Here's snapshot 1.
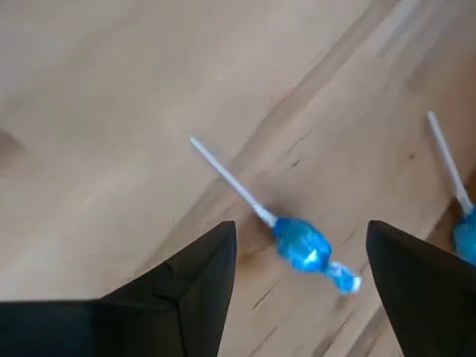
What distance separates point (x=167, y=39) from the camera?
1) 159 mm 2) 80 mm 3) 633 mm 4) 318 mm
1)
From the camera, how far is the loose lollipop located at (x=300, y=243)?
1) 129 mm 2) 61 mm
1)
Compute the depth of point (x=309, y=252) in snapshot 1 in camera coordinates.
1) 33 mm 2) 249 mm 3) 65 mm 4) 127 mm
4)
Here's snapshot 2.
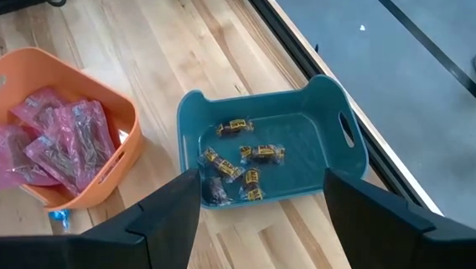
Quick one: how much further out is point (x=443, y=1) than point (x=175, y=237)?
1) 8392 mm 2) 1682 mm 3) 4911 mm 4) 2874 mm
2)
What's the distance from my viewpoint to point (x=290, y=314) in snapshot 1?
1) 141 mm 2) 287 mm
1)
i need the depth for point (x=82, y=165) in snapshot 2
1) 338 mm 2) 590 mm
1)
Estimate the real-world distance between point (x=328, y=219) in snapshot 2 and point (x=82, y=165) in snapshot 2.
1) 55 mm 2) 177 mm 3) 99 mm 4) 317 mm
4)
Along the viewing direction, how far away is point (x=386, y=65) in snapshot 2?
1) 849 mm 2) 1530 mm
2)
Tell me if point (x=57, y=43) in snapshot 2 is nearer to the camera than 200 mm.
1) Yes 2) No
2)
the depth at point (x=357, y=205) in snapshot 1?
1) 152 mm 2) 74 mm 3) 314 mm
1)
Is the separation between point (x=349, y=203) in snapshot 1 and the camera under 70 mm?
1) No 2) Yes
1)
